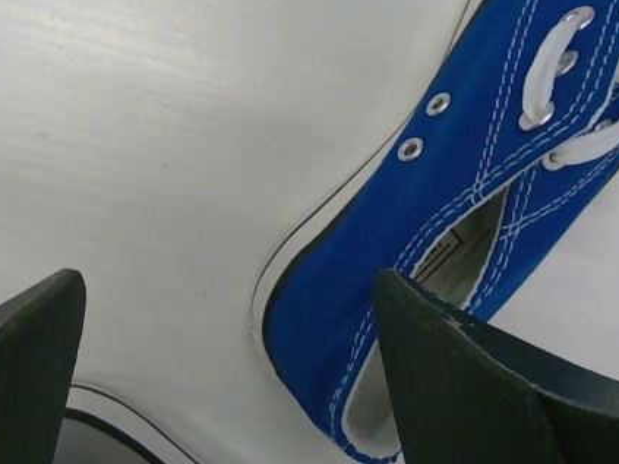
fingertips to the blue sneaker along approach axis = 0.05 meters.
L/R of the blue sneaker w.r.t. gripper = Right.
